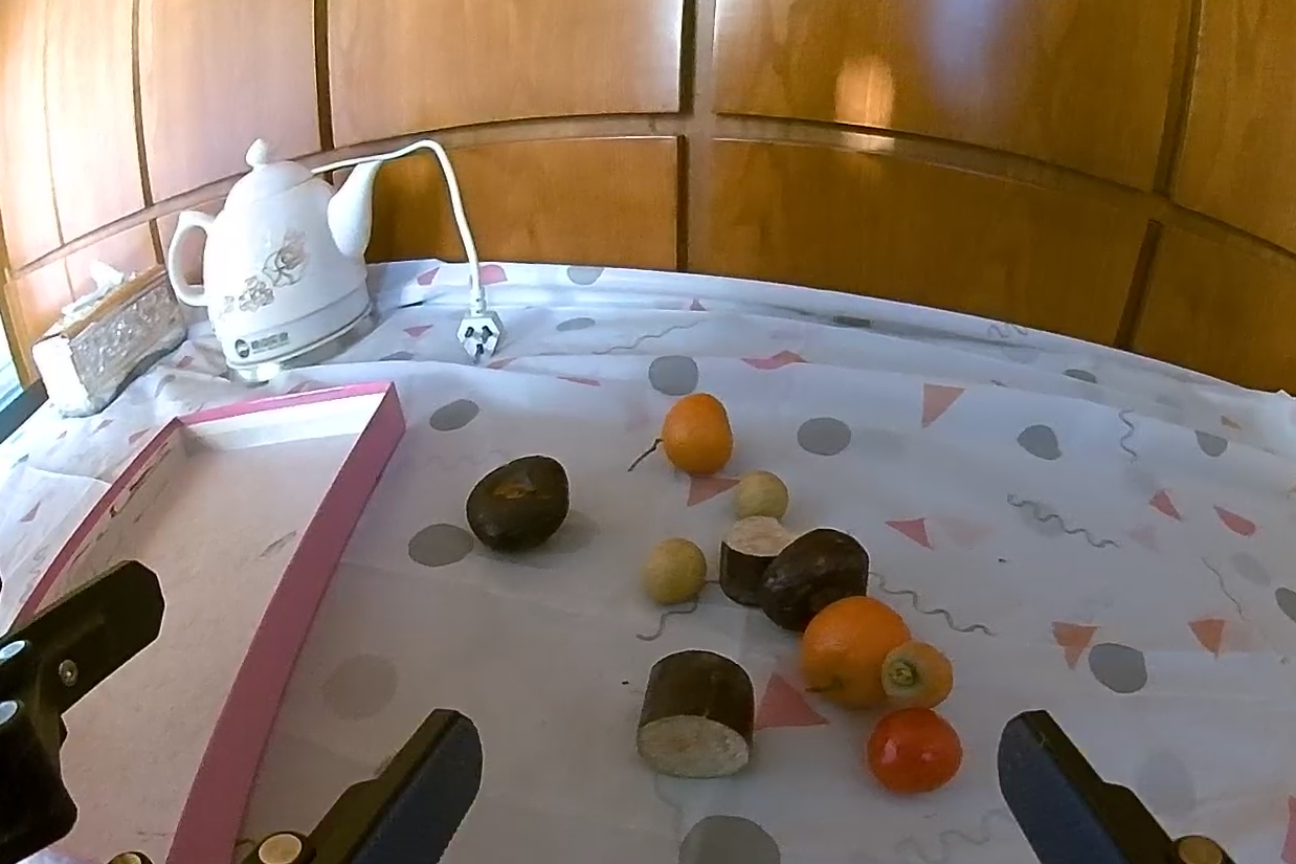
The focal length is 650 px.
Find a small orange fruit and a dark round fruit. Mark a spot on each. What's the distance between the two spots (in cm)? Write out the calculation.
Small orange fruit: at (918, 673), depth ≈ 18.6 cm
Dark round fruit: at (517, 503), depth ≈ 26.4 cm
Offset across the image ≈ 15.8 cm
Depth offset = 26.4 - 18.6 = 7.8 cm
Total distance = sqrt(offset across the image^2 + depth offset^2) = sqrt(15.8^2 + 7.8^2) = 17.6 cm
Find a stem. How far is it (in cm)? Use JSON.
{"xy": [647, 452], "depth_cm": 32.9}
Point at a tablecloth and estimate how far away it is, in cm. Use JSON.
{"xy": [1224, 632], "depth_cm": 25.6}
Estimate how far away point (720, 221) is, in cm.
48.8
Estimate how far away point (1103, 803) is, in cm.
7.3
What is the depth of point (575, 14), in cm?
38.6
